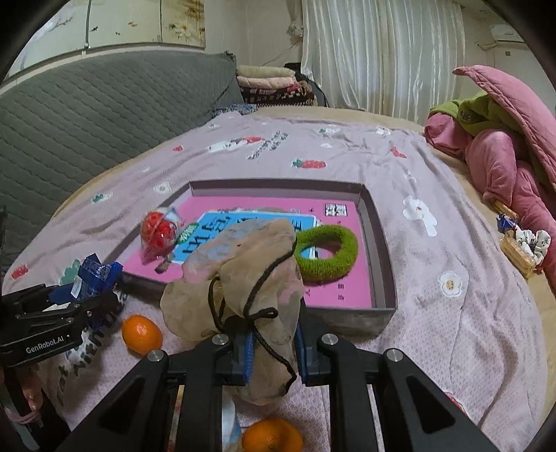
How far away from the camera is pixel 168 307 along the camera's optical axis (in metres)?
0.095

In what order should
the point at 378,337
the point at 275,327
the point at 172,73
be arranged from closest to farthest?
the point at 275,327
the point at 378,337
the point at 172,73

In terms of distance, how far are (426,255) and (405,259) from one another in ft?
0.130

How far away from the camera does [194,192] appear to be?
14.37 inches

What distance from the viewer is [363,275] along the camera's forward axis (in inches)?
7.55

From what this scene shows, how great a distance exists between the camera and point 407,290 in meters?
0.179

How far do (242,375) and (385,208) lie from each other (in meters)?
0.312

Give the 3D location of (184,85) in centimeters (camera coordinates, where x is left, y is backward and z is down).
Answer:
(53.1, -90.3, -92.1)

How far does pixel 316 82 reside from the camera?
1.962 m

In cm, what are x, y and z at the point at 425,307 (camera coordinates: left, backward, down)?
(-14.7, -16.5, 6.3)

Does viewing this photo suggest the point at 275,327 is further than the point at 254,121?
No

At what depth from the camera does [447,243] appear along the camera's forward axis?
0.227m

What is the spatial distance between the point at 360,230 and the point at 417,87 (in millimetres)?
2848

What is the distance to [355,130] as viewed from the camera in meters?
0.658

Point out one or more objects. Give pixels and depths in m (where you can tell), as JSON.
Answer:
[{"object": "beige gauze pouch", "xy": [240, 275], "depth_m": 0.079}, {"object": "small wicker basket", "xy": [518, 254]}, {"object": "black drawstring", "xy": [249, 306], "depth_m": 0.076}, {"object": "pink quilt", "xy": [504, 153]}]

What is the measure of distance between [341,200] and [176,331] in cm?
28.5

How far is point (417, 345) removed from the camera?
0.136m

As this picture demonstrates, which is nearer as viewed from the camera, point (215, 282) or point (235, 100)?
point (215, 282)
